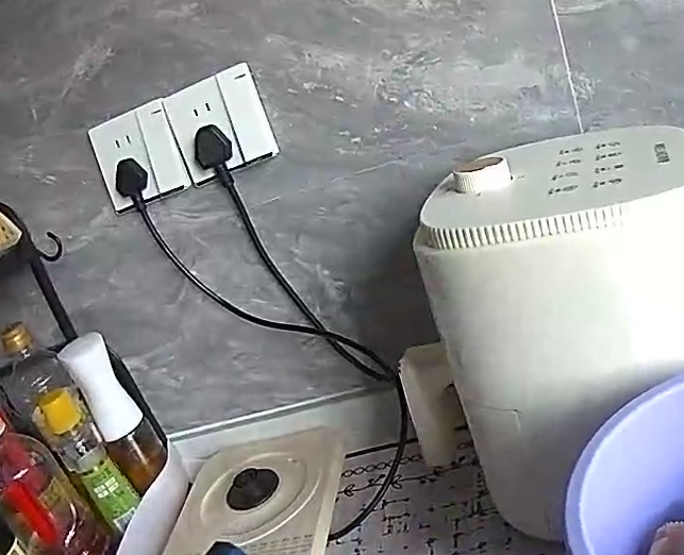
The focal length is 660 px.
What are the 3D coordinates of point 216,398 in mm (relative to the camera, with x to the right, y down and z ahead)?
(-139, 126, 693)

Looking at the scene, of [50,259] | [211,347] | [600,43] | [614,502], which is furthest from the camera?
[211,347]

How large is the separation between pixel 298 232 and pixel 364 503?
0.837 ft

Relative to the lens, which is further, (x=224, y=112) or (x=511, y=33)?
(x=224, y=112)

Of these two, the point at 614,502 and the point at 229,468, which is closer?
the point at 614,502

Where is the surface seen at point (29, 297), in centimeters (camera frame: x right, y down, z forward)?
(-35.3, 1.1, 67.1)

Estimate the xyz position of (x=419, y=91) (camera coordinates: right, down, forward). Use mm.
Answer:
(60, -158, 541)

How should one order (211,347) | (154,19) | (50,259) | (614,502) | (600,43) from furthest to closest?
(211,347) → (50,259) → (154,19) → (600,43) → (614,502)

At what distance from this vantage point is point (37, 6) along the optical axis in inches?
21.98

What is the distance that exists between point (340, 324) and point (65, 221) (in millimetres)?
310

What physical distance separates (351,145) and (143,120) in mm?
197

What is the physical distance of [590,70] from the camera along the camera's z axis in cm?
50.7

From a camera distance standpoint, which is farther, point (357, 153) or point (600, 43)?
point (357, 153)

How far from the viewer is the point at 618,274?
329mm

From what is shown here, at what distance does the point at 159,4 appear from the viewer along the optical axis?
544 mm

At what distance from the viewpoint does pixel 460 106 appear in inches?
21.26

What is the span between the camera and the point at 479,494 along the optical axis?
0.525 metres

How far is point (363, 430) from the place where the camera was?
2.150 ft

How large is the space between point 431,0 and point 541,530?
16.88 inches

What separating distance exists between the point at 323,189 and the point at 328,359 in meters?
0.173

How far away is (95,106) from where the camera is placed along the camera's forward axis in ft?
1.932

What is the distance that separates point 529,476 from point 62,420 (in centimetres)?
43.8

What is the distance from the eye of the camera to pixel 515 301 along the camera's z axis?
0.357m
